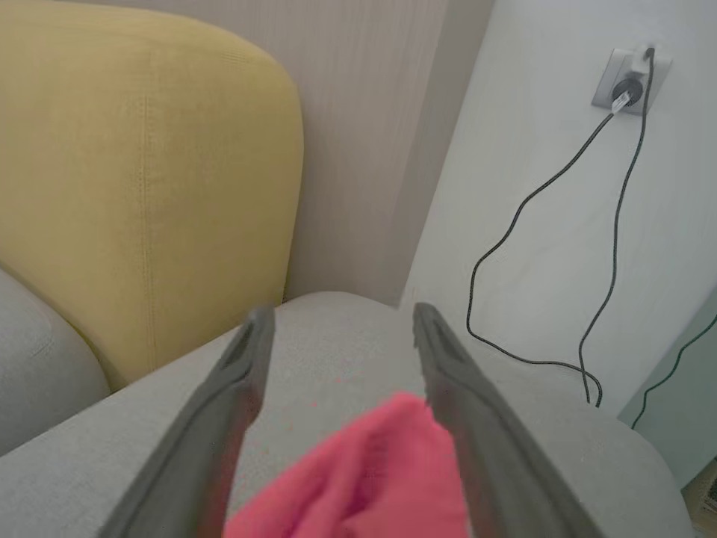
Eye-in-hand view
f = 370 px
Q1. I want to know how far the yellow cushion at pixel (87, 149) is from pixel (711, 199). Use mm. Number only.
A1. 844

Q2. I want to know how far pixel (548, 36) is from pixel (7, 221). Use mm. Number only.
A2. 858

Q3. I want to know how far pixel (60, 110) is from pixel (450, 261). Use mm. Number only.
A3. 675

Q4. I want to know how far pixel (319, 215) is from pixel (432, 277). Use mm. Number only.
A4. 309

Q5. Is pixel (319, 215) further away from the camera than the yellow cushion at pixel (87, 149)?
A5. yep

